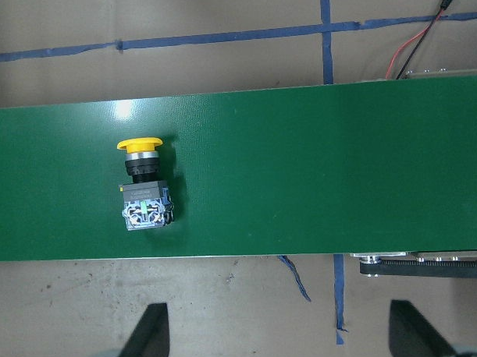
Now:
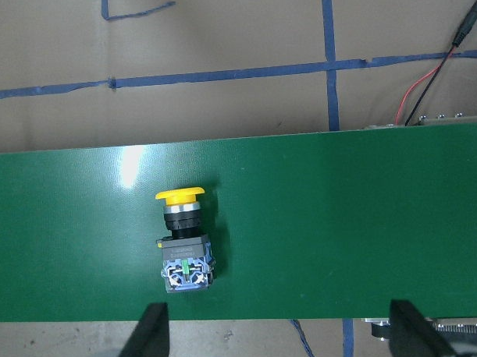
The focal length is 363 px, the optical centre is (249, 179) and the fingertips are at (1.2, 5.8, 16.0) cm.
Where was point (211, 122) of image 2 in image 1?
[213, 82]
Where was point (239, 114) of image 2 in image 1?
[239, 74]
